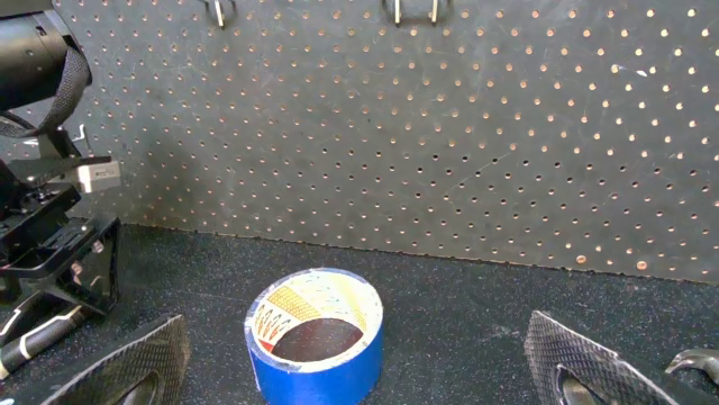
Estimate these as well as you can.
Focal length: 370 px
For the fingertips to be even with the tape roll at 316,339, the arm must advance 10.7 cm.
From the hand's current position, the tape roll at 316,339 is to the left.
